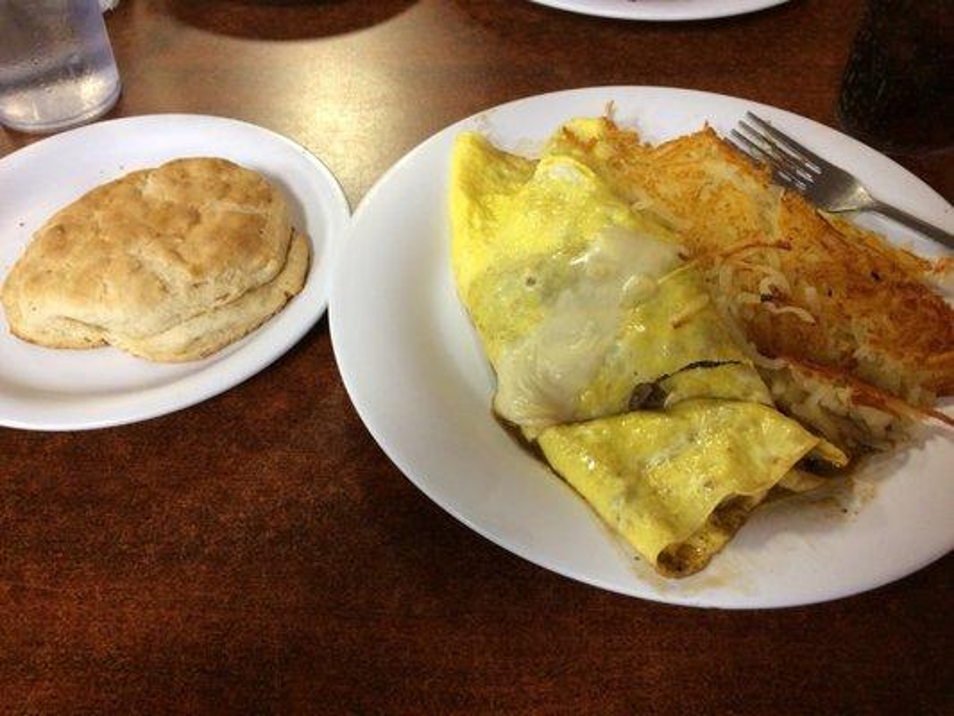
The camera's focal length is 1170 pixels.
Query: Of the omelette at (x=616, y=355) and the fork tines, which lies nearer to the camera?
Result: the omelette
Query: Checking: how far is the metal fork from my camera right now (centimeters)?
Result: approximately 47.8cm
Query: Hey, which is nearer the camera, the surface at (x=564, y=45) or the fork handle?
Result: the fork handle
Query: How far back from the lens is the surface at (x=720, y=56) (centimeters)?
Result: approximately 60.3cm
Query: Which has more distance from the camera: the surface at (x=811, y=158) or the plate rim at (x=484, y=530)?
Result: the surface at (x=811, y=158)
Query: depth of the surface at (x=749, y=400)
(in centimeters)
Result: approximately 40.5cm
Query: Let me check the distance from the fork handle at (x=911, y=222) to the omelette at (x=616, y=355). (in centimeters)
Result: approximately 13.6cm
